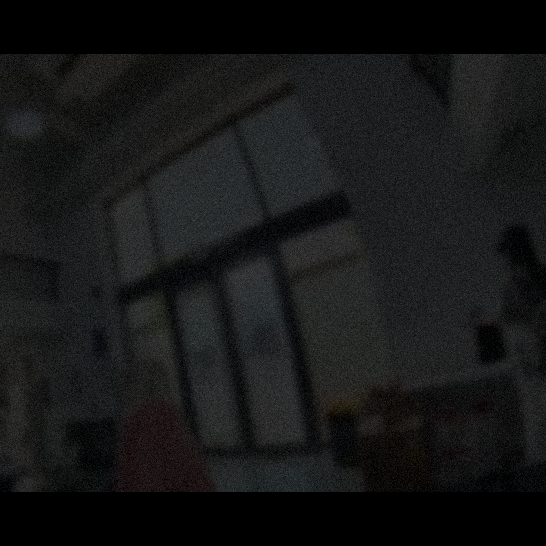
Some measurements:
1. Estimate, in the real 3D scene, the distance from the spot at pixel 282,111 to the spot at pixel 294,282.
~2.14 m
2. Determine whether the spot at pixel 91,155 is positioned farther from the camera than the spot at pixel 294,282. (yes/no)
Yes.
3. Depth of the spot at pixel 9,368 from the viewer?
I'd say 4.56 m.
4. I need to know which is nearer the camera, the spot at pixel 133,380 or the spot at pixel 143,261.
The nearer one is the spot at pixel 133,380.
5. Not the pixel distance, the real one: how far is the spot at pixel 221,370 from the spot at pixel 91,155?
About 3.61 m apart.
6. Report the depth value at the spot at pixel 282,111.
Close to 3.90 m.
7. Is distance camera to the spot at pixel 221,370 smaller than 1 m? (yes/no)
No.
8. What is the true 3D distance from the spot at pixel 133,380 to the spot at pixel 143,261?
1.76 m or so.
